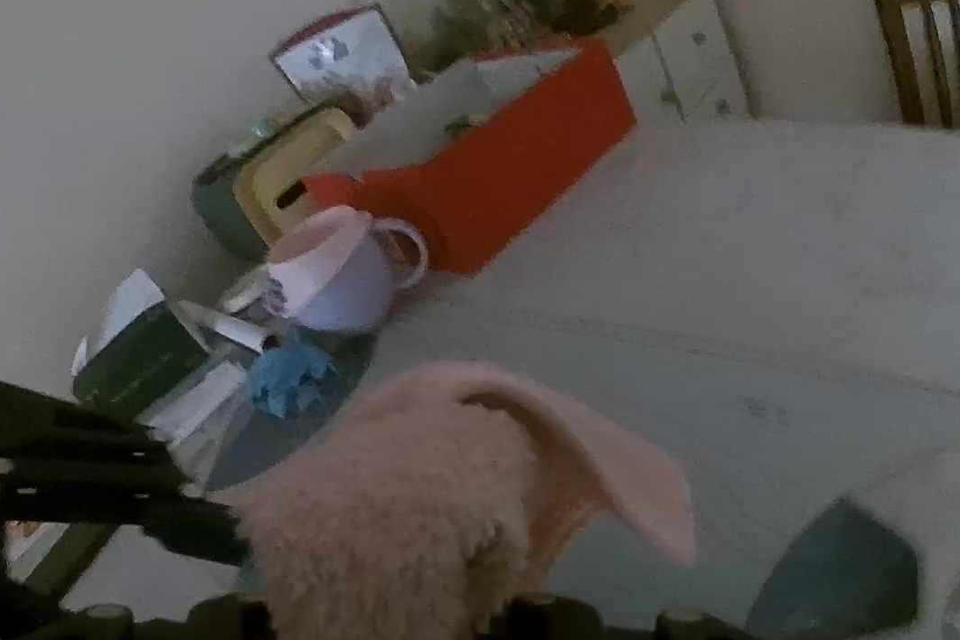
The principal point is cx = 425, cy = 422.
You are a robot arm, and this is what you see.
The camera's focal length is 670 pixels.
With axes x forward, y left, z up, give the vector in mm that goes from the camera to the pink mug. Answer: [522, 54, 115]
